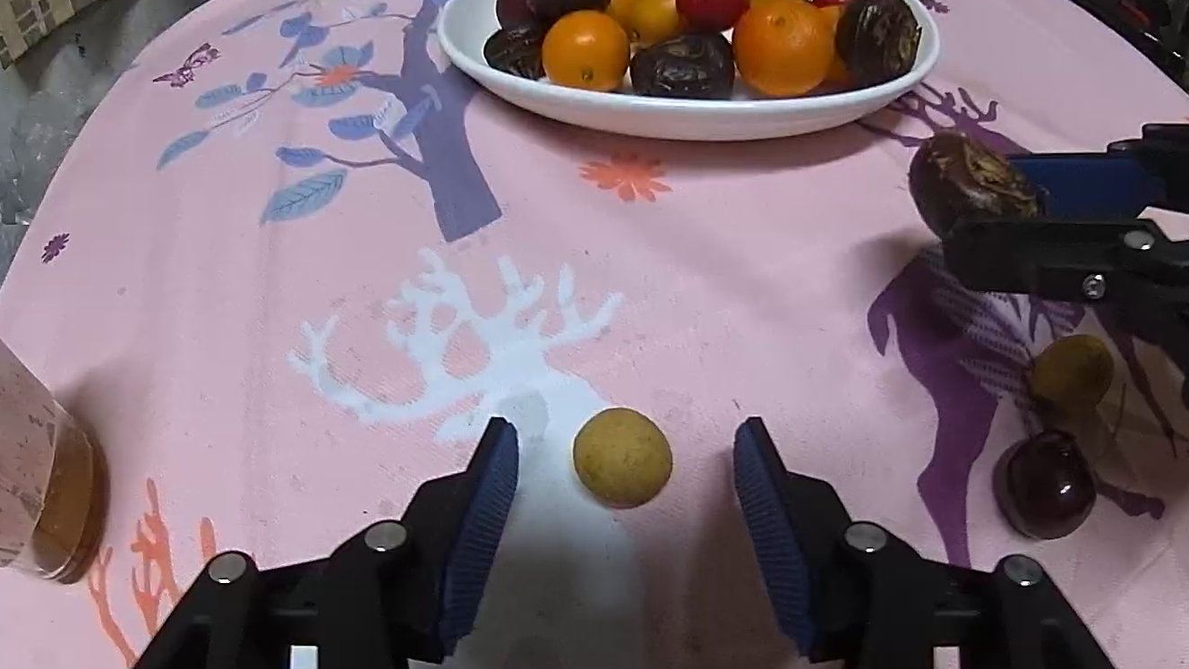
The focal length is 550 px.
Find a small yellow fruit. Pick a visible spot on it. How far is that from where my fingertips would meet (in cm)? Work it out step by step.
Where the fingertips would meet: at (622, 440), depth ≈ 13.1 cm
Small yellow fruit: at (623, 456), depth ≈ 12.0 cm
Forward = object depth - fingertip depth = 12.0 - 13.1 = -1.1 cm
Right of the fingertips ≈ 0.0 cm
Down from the fingertips ≈ 0.1 cm
Distance = √(forward² + right² + down²) = √((-1.1)² + 0.0² + 0.1²) = 1.1 cm
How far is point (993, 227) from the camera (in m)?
0.103
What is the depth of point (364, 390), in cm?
15.0
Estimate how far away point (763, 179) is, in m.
0.196
